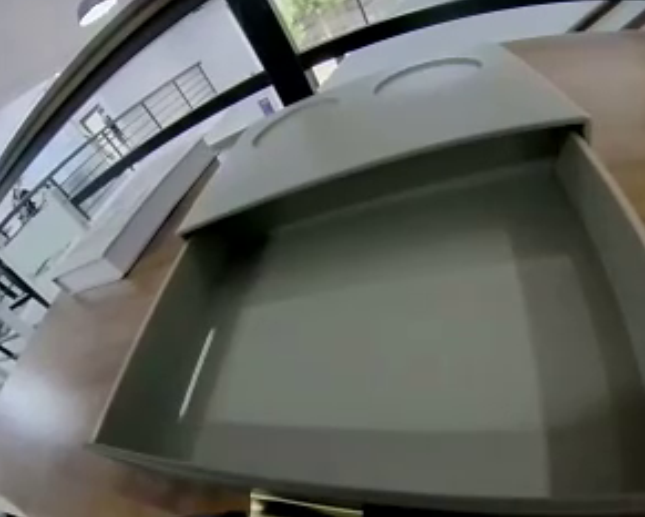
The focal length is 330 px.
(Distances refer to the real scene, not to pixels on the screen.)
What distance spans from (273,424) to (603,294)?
15.6 cm

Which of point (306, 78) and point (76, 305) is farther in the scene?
point (306, 78)

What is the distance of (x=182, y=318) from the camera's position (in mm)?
197

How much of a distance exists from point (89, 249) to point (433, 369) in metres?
0.440

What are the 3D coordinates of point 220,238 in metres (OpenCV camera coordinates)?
(-0.074, -0.016, 0.245)

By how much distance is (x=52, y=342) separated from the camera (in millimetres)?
349

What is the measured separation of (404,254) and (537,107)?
102mm

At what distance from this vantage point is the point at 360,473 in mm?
107

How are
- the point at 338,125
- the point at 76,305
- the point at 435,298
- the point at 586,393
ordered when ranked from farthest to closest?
the point at 76,305 > the point at 338,125 > the point at 435,298 > the point at 586,393

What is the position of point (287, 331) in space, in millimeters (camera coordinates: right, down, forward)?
(-19, 39, 176)

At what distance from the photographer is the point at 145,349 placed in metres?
0.169

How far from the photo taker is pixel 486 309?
13.7 centimetres

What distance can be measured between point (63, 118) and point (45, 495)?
2.637ft

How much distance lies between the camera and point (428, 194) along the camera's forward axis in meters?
0.209

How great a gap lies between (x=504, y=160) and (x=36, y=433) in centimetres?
43.7

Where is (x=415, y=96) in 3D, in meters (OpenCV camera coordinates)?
(0.062, -0.111, 0.226)

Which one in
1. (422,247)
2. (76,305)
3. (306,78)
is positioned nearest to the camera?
(422,247)

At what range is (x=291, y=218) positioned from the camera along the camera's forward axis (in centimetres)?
24.2

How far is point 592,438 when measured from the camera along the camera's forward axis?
9.6 cm

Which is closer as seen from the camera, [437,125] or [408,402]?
[408,402]

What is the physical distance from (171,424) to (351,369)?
110mm

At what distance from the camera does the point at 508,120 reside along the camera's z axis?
15.7cm

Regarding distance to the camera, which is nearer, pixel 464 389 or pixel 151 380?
pixel 464 389
